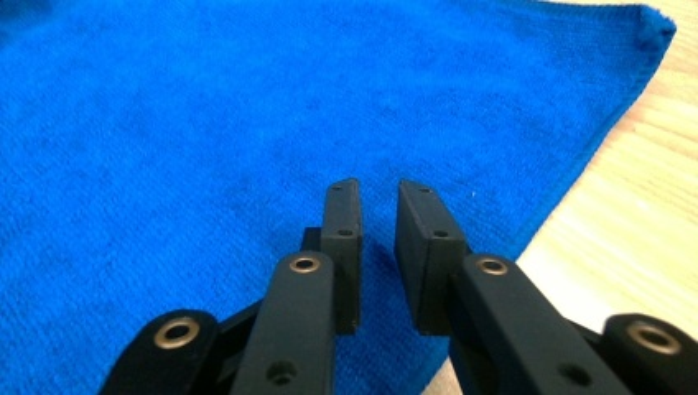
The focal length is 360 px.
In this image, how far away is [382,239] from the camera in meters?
0.133

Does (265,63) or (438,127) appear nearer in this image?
(438,127)

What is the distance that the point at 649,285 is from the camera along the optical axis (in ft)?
0.414

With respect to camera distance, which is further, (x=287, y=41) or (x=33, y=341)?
(x=287, y=41)

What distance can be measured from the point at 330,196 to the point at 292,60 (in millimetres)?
136

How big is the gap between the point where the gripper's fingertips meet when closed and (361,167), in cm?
5.5

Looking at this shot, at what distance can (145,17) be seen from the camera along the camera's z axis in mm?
231

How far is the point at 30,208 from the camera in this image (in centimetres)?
16.2

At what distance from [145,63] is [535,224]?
223 mm

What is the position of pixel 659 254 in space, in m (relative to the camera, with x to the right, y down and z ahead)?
(0.116, 0.021, 0.132)

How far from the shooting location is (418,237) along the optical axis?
0.080 metres

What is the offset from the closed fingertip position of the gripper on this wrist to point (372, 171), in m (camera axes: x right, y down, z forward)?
(0.002, -0.018, 0.050)

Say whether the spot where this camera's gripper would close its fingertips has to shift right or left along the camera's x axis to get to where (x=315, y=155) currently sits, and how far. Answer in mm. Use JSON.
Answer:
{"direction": "left", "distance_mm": 24}

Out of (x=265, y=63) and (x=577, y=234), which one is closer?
(x=577, y=234)

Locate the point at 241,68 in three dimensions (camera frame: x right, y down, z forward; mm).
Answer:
(-61, -73, 203)

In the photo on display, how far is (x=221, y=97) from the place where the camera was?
0.628ft

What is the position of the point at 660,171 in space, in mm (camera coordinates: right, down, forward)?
(133, -11, 152)

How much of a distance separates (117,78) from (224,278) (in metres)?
0.154

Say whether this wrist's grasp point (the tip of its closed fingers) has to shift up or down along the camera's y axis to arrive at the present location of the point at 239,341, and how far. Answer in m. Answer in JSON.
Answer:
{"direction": "down", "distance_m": 0.019}

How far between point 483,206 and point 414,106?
0.066m

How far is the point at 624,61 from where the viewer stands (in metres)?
0.185

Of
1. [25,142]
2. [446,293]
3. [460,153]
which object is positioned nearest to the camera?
[446,293]

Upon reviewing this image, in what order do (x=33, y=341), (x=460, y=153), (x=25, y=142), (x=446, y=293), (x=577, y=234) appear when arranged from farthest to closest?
(x=25, y=142) > (x=460, y=153) > (x=577, y=234) > (x=33, y=341) > (x=446, y=293)

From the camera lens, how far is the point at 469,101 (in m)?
0.179

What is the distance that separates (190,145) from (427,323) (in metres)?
0.145

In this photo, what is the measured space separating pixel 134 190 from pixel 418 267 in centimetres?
14.3

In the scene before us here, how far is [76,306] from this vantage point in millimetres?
120
